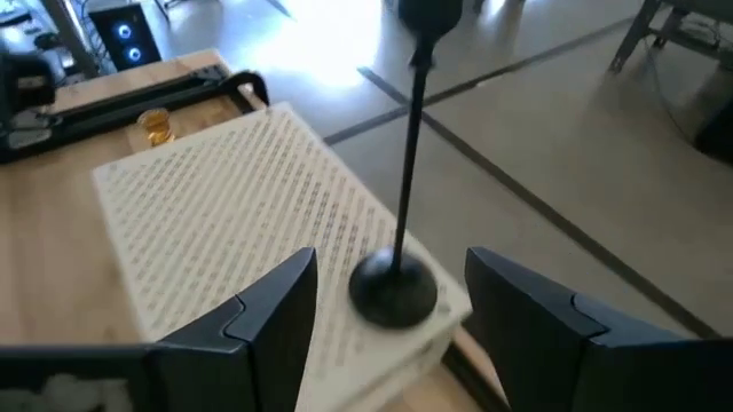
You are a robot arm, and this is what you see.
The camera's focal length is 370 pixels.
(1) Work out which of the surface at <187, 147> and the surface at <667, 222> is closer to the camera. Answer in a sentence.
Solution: In the depth comparison of the surface at <187, 147> and the surface at <667, 222>, the closer one is the surface at <187, 147>.
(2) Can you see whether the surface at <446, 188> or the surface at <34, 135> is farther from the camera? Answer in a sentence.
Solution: Of the surface at <446, 188> and the surface at <34, 135>, the camera is farther from the surface at <446, 188>.
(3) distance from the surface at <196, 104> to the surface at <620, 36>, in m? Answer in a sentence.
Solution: The estimated distance from the surface at <620, 36> to the surface at <196, 104> is 3.269 metres.
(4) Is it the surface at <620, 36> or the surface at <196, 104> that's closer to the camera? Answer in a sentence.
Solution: Of the surface at <620, 36> and the surface at <196, 104>, the one in front from the camera's view is the surface at <196, 104>.
